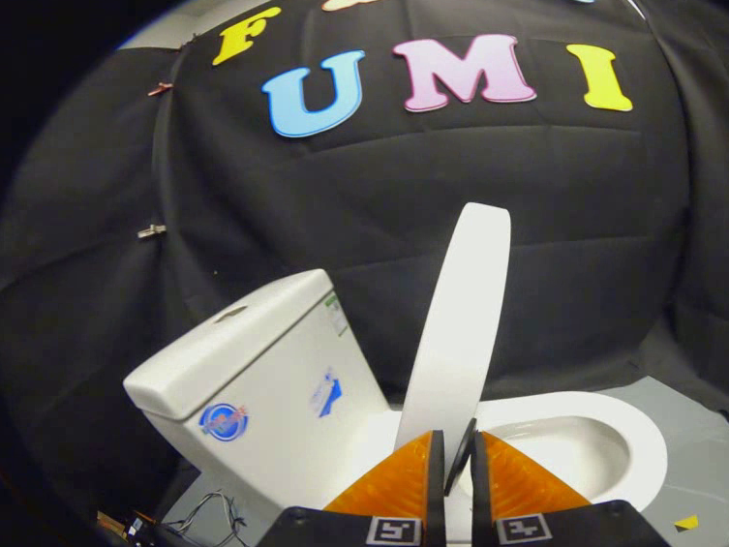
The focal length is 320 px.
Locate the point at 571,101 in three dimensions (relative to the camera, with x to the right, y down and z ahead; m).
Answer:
(0.503, -0.576, 0.611)

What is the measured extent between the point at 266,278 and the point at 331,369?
0.634 meters

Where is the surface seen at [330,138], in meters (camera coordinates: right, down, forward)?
(-0.117, -0.424, 0.810)

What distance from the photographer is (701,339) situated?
0.534 meters

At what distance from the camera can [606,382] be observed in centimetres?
75.6

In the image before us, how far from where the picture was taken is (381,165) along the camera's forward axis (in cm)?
79.1

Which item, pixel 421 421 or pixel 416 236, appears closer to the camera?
pixel 421 421

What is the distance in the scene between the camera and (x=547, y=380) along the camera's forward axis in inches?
33.74

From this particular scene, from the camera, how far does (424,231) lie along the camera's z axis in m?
0.812

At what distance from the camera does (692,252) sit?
578mm

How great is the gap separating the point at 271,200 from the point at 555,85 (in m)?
0.881

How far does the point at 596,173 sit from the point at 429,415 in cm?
85.8

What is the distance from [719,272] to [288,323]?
1087 mm

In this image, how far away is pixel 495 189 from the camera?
0.731 meters

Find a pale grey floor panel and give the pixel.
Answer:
[726, 489]

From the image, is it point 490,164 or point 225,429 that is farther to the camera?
point 490,164

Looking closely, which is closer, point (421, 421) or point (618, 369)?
point (421, 421)

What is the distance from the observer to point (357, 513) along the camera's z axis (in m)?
0.072
